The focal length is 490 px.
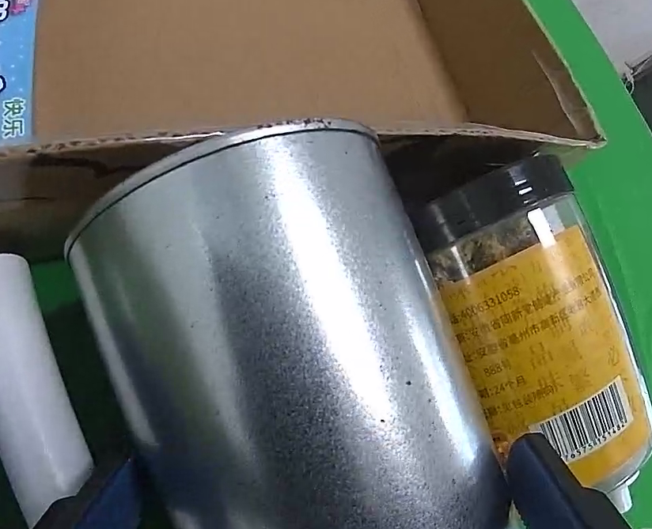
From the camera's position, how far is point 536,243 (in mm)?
126

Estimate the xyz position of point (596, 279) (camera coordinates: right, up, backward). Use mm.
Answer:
(80, -3, -128)

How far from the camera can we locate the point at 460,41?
0.246 meters

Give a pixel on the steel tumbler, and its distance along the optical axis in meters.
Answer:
(311, 392), 0.085 meters

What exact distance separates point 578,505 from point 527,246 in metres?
0.072

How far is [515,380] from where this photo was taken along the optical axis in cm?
12.5

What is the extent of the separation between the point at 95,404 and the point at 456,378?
10.5 cm

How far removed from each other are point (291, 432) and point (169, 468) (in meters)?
0.029

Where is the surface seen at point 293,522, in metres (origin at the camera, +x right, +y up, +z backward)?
(-0.006, -0.048, -0.082)

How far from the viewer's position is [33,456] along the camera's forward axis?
0.295 feet

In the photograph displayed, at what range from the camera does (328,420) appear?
85mm

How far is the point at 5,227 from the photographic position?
0.106 m

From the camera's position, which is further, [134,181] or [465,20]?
[465,20]

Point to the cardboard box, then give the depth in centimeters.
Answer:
(485,20), 23.1 centimeters

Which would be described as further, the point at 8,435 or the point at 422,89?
the point at 422,89

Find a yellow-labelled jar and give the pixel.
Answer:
(540, 337)

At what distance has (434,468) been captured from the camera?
0.289 ft

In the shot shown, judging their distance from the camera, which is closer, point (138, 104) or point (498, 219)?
point (498, 219)

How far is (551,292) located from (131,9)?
0.193 metres

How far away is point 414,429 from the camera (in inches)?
3.51

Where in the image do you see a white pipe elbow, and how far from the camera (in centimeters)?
(26, 360), 9.8 centimeters
